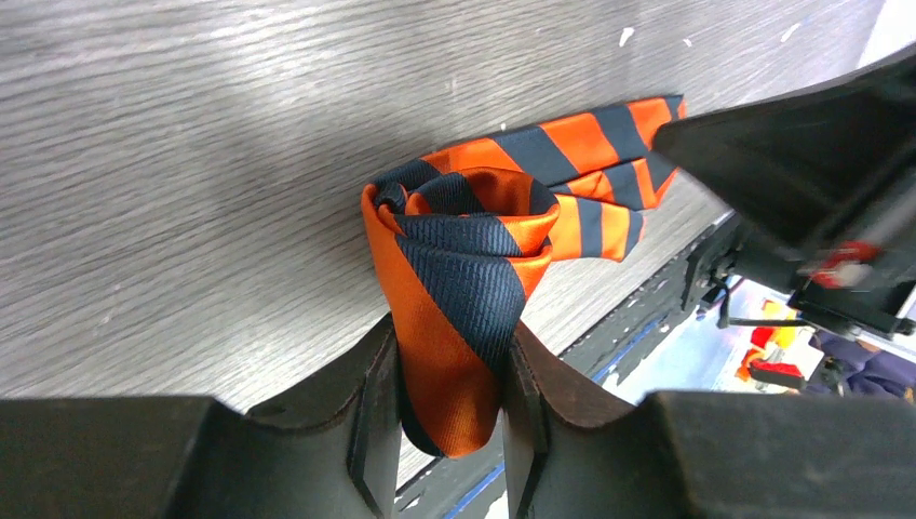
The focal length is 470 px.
### Determine whether the fabric at column 529, row 197 is within 2 cm of the end-effector fingertips. Return a boolean.
false

